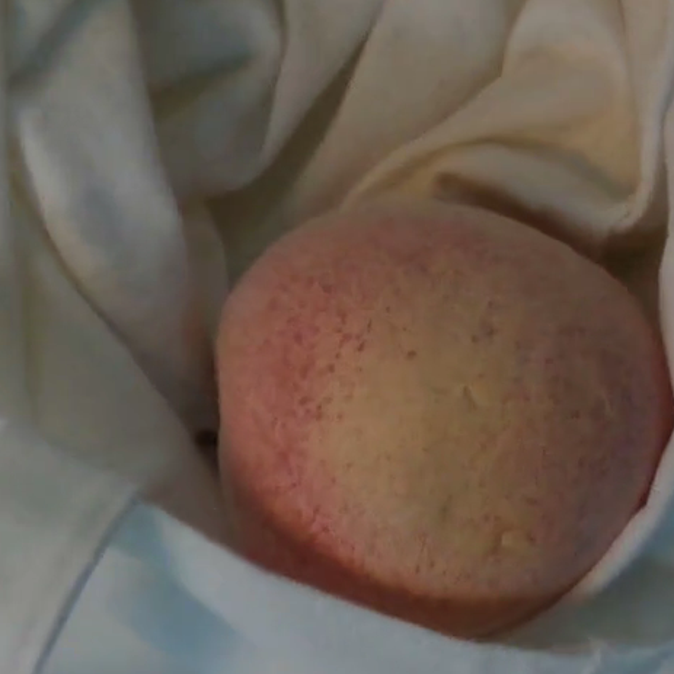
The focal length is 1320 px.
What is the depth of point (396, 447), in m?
0.207
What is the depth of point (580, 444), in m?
0.208
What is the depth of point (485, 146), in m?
0.244
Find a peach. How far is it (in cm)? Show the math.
Location: (438, 417)
Edges: (220, 334), (650, 489)
Size in the image = sqrt((650 - 220)^2 + (489 - 334)^2) = 457 px
True size ≈ 7.6 cm
Distance from the camera = focal length * true size / size in the image = 1320 * 7.6 / 457 = 22.0 cm
